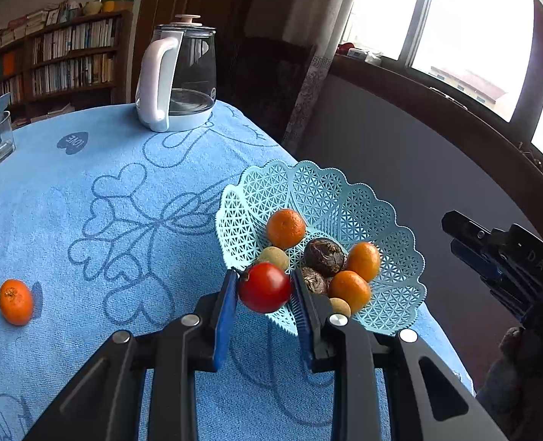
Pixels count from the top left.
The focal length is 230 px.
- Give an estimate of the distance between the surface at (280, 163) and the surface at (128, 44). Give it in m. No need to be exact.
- 1.69 metres
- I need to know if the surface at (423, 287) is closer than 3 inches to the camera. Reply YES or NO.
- NO
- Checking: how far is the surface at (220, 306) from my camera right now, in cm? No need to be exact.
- 9 centimetres
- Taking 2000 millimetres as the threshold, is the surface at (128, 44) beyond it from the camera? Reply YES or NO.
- NO
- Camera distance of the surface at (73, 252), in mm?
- 162 millimetres
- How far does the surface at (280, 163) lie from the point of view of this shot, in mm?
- 257 millimetres
